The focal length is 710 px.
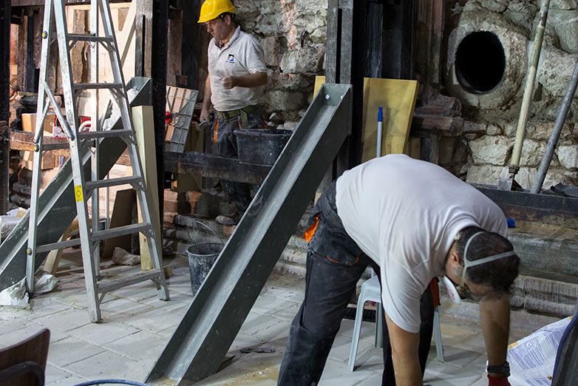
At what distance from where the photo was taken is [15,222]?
5582mm

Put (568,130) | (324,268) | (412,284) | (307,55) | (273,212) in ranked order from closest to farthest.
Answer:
1. (412,284)
2. (324,268)
3. (273,212)
4. (568,130)
5. (307,55)

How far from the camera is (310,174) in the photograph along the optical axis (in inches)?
167

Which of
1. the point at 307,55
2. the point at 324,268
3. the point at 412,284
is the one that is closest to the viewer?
the point at 412,284

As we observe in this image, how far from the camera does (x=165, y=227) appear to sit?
6704mm

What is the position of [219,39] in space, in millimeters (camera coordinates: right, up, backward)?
(-603, 1338, -6117)

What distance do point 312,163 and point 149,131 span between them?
1.84 meters

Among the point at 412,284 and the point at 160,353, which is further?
the point at 160,353

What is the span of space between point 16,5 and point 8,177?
1.70 metres

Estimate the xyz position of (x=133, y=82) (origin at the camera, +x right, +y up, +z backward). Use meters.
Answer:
(-1.24, 0.89, -5.65)

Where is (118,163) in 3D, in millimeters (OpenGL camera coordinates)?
(-1881, 332, -7914)

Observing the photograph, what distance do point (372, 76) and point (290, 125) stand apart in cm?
138

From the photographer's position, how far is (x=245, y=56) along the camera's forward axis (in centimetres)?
604

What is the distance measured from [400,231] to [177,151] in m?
4.20

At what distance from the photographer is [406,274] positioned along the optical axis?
237cm

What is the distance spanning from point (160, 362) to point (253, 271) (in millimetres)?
689

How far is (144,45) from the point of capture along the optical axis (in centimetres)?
570

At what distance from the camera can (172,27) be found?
7.13 m

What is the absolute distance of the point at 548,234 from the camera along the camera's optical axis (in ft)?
17.1

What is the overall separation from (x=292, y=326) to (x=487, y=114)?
348 centimetres

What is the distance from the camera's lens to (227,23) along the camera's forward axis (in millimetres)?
6059

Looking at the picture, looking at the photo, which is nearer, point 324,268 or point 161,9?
point 324,268

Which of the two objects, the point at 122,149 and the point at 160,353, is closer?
the point at 160,353
